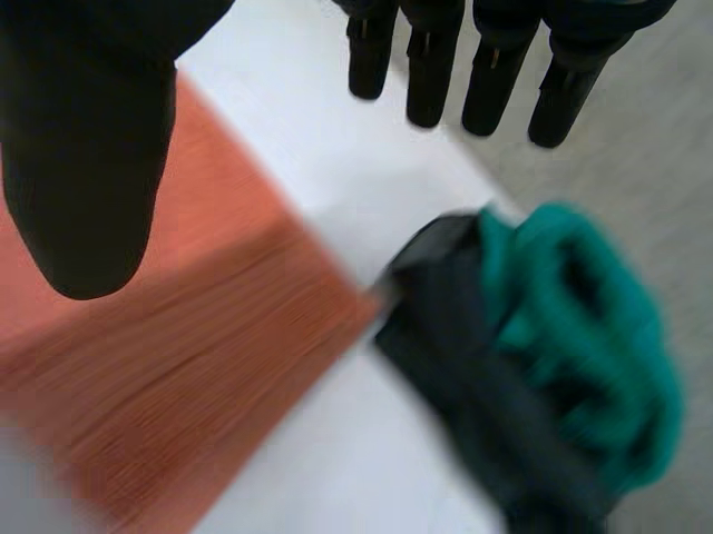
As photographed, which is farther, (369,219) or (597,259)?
(369,219)

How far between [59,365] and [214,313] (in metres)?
0.071

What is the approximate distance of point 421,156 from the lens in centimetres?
50.6

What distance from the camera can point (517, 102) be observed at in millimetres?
598

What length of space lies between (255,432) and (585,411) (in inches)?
7.52

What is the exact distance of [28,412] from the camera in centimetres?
15.8

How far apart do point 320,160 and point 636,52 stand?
0.428m

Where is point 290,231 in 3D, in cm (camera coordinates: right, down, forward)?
(-4.1, -2.1, 29.2)

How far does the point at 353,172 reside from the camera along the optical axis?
0.385 metres

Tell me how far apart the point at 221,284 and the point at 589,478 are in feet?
0.763

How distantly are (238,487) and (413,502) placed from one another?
10.2 centimetres

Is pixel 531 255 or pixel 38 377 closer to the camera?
pixel 38 377

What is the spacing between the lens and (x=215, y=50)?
0.356 m

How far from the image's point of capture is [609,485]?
0.829 feet

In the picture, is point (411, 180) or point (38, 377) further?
point (411, 180)

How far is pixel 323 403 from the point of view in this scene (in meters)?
0.236

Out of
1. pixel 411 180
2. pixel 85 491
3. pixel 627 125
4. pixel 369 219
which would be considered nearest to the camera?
pixel 85 491

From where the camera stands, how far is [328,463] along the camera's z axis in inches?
8.62

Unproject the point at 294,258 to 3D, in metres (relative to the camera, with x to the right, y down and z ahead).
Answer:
(-0.037, -0.003, 0.280)

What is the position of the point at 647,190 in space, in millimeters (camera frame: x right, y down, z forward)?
(383, -94, 564)

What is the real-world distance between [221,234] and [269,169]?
8.0cm

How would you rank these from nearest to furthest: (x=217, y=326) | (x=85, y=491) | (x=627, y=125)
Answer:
(x=85, y=491), (x=217, y=326), (x=627, y=125)

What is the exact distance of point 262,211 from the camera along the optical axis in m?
0.286
